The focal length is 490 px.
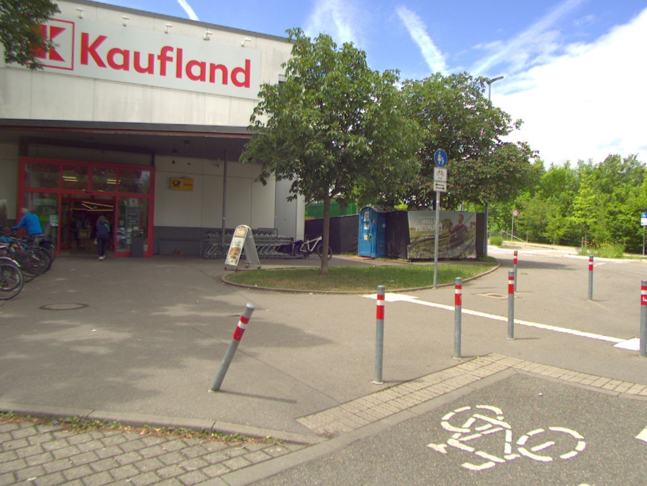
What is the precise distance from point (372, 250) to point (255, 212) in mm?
5933

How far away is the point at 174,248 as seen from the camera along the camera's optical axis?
21.5 metres

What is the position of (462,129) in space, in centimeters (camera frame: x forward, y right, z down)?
(1849, 513, -407)

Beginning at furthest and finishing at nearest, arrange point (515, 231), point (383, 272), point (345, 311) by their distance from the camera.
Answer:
point (515, 231) → point (383, 272) → point (345, 311)

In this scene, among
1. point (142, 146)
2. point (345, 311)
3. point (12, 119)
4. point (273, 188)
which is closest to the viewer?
point (345, 311)

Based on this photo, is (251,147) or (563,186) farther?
(563,186)

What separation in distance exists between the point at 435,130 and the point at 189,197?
36.3 ft

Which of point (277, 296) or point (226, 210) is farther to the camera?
point (226, 210)

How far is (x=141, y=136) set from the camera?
17.4 meters

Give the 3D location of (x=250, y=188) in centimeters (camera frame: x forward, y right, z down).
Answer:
(2315, -354, -253)

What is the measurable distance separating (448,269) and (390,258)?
521 centimetres

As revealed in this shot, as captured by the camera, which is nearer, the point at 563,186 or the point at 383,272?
the point at 383,272

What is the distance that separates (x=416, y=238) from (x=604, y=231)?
99.0ft

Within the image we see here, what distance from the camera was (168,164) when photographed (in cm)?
2151

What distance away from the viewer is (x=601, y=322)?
8.25 meters

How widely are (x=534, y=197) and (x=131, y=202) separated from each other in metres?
39.8

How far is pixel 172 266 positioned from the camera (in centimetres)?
1542

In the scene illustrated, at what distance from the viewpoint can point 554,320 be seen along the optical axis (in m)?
8.24

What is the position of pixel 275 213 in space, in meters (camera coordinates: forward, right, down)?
(23.77, -2.35, -1.41)

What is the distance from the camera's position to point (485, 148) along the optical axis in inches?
736

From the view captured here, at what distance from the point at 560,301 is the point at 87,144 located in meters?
17.8

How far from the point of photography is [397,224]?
66.6ft

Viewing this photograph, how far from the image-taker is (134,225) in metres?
19.2
